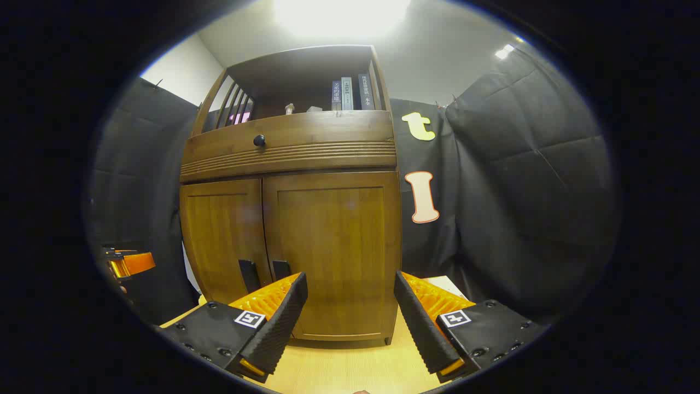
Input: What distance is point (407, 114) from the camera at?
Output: 882 mm.
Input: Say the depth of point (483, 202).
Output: 774 mm.
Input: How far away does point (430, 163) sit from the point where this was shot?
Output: 819 mm.
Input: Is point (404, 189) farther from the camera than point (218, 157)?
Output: Yes.
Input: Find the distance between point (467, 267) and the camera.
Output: 759 mm.
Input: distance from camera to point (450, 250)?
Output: 778 mm.
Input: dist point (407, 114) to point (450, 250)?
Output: 894 mm.
